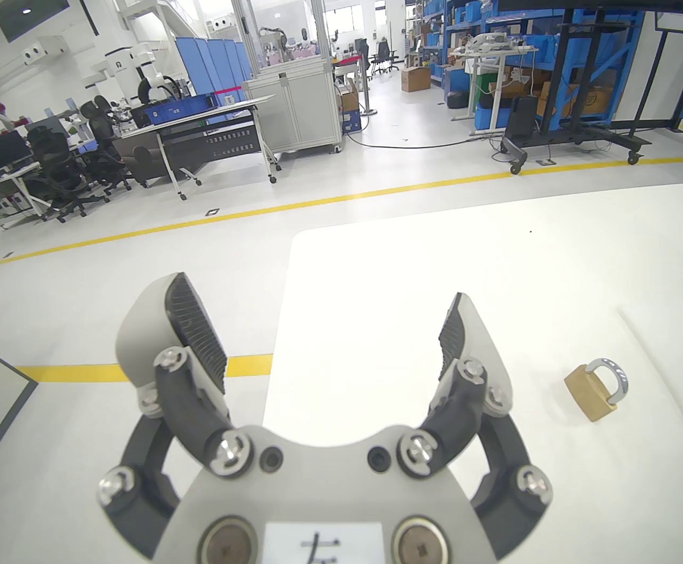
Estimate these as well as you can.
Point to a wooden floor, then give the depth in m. I don't see the wooden floor anywhere in the frame.
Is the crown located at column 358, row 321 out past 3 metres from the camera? I can't see the crown here.
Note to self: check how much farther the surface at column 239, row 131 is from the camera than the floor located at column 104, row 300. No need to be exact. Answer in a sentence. From the viewpoint, the surface at column 239, row 131 is farther than the floor located at column 104, row 300 by approximately 0.8 metres.
